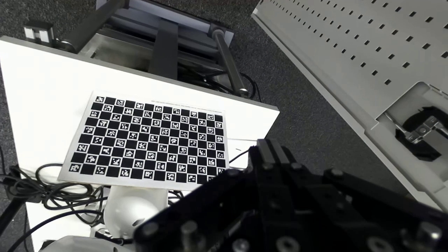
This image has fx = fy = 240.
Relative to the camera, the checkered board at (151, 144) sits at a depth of 19 inches.
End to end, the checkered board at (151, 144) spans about 12 inches.
